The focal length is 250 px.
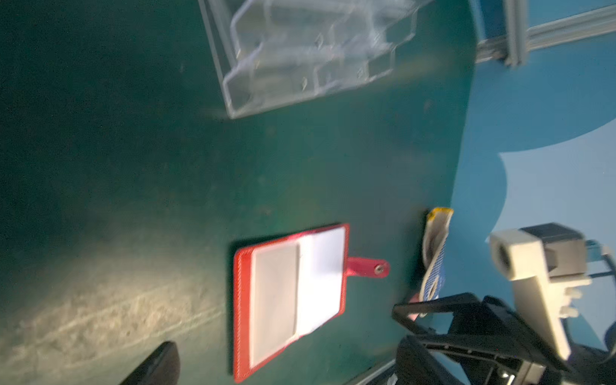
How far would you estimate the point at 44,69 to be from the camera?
0.10 metres

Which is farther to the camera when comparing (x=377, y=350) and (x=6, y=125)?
(x=377, y=350)

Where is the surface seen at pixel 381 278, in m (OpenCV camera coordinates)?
(0.111, 0.125, 0.399)

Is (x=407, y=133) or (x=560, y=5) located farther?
(x=560, y=5)

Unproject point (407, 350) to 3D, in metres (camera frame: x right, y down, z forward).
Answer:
(0.032, 0.048, 0.084)

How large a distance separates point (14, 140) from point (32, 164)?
0.41 inches

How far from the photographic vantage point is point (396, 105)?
14.40 inches

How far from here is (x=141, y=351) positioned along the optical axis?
14.3 cm

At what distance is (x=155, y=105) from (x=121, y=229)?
0.07 meters

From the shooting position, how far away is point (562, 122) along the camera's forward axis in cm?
59.9

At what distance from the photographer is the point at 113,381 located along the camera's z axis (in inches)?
5.23

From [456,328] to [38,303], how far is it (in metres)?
0.32

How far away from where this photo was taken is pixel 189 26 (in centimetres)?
14.4

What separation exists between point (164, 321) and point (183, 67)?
5.81 inches

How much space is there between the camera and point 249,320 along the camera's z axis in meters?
0.20

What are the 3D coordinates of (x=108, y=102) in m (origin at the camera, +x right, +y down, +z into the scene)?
(-0.101, -0.042, 0.119)

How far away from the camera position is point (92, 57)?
112 millimetres

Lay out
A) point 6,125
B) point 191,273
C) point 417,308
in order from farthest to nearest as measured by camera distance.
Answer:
point 417,308 > point 191,273 > point 6,125

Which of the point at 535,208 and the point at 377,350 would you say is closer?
the point at 377,350

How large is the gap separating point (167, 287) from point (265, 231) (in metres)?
0.08

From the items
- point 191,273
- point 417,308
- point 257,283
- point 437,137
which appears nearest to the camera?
point 191,273

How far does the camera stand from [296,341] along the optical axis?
0.26 metres

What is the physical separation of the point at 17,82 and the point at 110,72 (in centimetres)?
3.5
